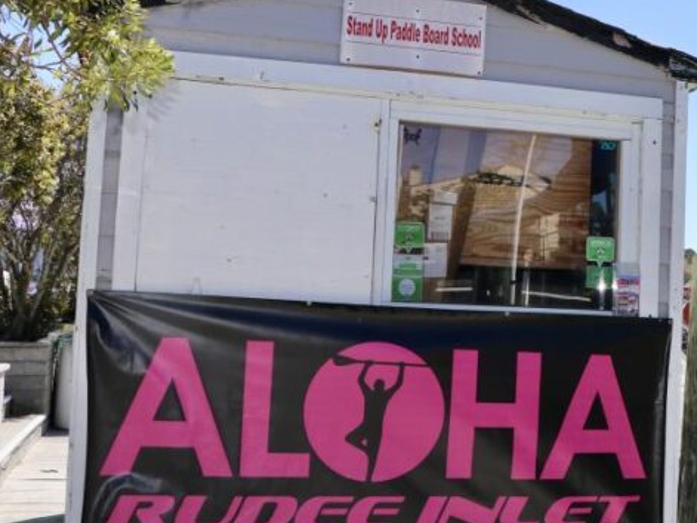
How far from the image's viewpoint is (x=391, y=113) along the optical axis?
13.8 feet

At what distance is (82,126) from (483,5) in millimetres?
6723

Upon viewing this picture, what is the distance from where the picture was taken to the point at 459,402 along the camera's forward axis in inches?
162

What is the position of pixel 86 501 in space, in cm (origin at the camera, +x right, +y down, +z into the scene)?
(-117, 108, 389)

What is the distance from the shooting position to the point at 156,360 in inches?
156

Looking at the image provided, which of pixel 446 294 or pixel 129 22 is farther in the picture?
pixel 446 294

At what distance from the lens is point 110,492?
12.8 ft

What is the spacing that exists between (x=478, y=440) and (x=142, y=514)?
1.61 metres

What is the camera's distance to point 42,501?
6.18 metres

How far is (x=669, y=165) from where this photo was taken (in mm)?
4407

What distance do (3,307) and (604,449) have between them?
28.1 feet

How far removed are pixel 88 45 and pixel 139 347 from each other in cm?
136

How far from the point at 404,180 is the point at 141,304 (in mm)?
1406

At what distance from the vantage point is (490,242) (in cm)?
441

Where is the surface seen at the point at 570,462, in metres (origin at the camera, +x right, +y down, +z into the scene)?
(1.11, 1.01, 4.21)

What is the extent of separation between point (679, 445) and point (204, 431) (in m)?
2.41

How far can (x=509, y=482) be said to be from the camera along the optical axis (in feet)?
13.6

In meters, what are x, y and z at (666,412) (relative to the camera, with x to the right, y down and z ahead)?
(1.65, 0.78, 4.33)

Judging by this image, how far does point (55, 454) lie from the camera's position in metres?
7.95

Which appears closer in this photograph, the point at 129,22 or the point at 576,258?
the point at 129,22

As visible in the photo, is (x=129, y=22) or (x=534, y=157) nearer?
(x=129, y=22)
